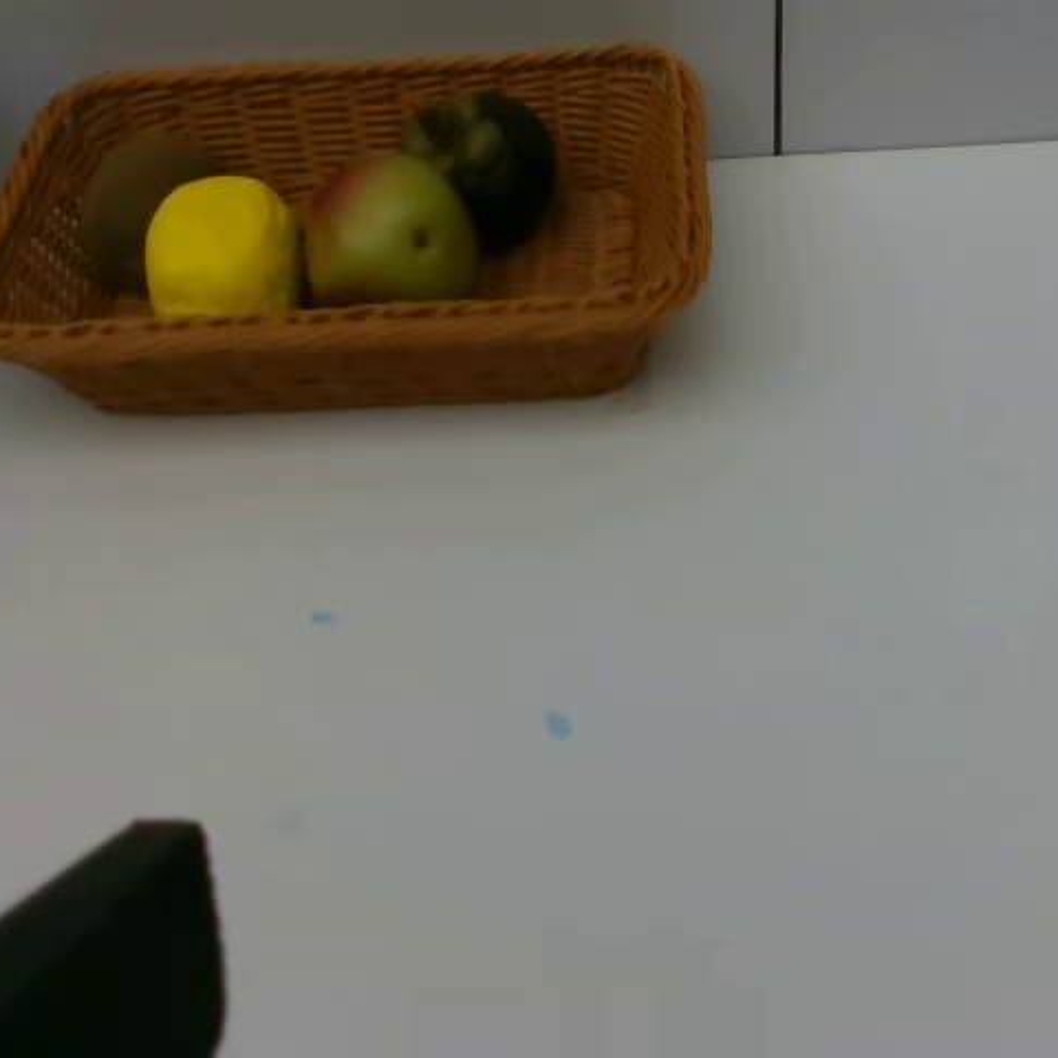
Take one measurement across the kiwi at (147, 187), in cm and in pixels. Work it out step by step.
True span: about 6.9 cm
Edges: (93, 265), (183, 137)
Span in the image = sqrt((183 - 93)^2 + (265 - 137)^2) = 156 px
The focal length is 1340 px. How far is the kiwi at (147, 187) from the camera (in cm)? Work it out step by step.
Distance from the camera = focal length * true span / span in the image = 1340 * 6.9 / 156 = 59.3 cm
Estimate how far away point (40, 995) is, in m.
0.091
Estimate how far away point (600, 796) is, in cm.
43.4
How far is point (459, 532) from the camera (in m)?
0.510
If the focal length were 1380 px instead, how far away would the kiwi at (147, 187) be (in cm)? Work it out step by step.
Distance from the camera = focal length * true span / span in the image = 1380 * 6.9 / 156 = 61.0 cm
